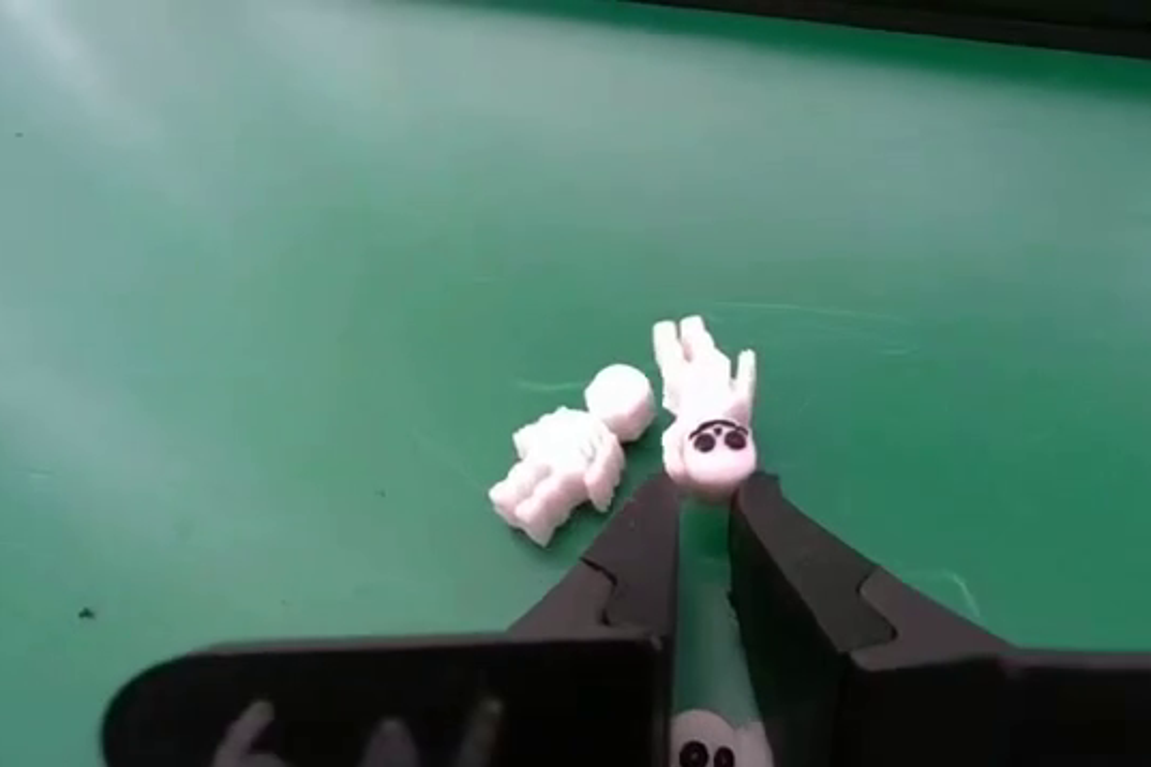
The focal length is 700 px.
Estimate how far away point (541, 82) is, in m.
0.22
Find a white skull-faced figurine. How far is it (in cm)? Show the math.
Position in the image: (710, 412)
Edges: (667, 410), (752, 403)
Apparent size = √((752 − 667)² + (410 − 403)²) = 85 px
Physical size ≈ 1.4 cm
Depth = focal length × physical size / apparent size = 700 × 1.4 / 85 = 11.5 cm
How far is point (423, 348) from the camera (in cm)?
14.5
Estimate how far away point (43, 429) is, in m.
0.14
